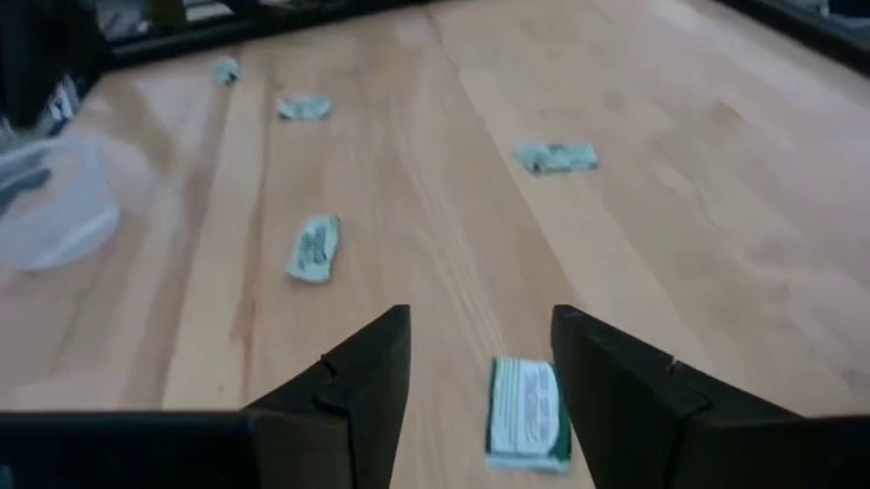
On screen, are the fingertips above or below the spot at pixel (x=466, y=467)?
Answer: above
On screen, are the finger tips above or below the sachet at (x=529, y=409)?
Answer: above
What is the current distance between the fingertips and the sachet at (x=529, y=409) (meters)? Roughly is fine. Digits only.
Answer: 0.12
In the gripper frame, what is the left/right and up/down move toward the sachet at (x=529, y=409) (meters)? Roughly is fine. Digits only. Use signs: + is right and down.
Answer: (0.03, 0.09)
